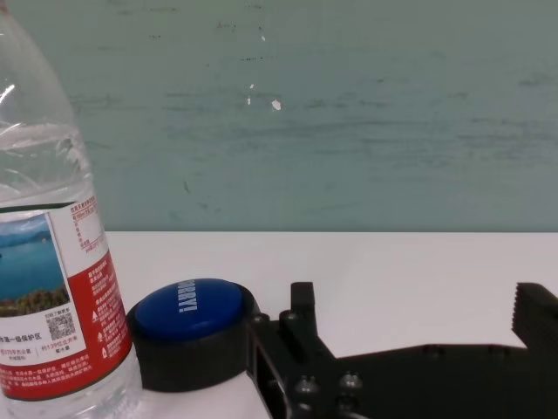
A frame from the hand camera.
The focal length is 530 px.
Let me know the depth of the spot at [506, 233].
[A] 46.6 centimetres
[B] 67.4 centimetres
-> [A]
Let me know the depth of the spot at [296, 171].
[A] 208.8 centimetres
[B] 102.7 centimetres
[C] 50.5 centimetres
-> [C]
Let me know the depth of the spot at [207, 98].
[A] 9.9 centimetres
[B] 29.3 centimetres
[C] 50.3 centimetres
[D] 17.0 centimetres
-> [C]
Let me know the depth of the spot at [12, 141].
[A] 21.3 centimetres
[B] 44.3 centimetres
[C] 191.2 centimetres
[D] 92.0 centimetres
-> [A]
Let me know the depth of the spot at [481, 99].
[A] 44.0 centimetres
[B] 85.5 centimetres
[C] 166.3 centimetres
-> [A]
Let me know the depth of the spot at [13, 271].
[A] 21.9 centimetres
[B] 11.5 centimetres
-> [A]
